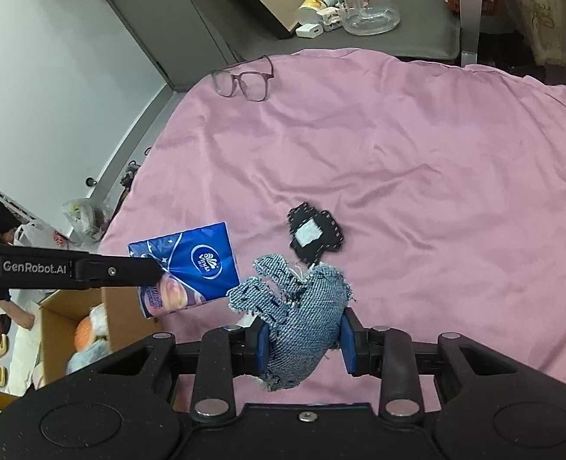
Input: Check whether the distance from the camera to the spot at pixel (560, 157) exceeds 50 cm. True or false?
Output: False.
Input: How far is the spot at pixel (527, 348) to the spot at pixel (473, 50)? Report lengths in cm.
Output: 63.2 cm.
Input: Looking at this photo, is the spot at pixel (527, 348) farther from the camera than the spot at pixel (428, 169)? True or false?
Output: False.
Input: Could you check if the spot at pixel (57, 344) is closer to the camera than 60 cm? True or false?
Output: True.
Input: Report the depth value at the spot at pixel (473, 50). Report lengths in cm.
Output: 53.9 cm.
Input: Find the distance between the spot at pixel (265, 19) and the camera. Report lengths in cm.
Output: 61.0 cm.
